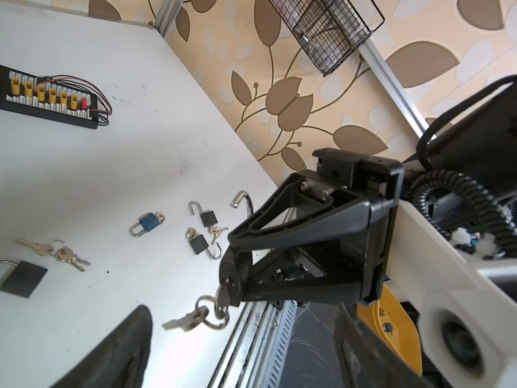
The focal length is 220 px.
Operator: With the large black padlock at (18, 276) as reference, answer right or left: where is the blue padlock at (147, 224) in the image?
Robot: right
Operator: Compared with the blue padlock at (147, 224), is the large black padlock at (18, 276) closer to the camera or farther from it?
Robot: closer
